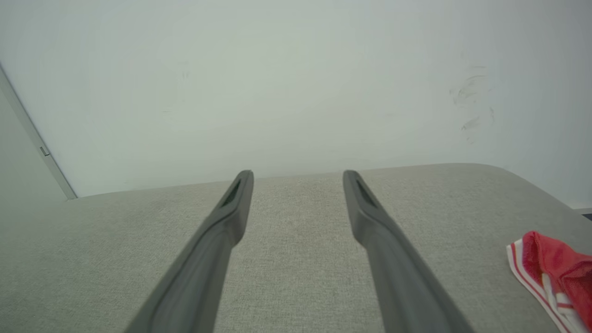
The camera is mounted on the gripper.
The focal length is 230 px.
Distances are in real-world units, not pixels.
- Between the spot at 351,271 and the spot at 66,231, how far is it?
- approximately 53.6 cm
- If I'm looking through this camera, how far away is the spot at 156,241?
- approximately 34.7 cm
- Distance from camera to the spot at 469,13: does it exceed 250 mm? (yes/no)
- yes
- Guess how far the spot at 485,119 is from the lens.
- approximately 59.3 cm
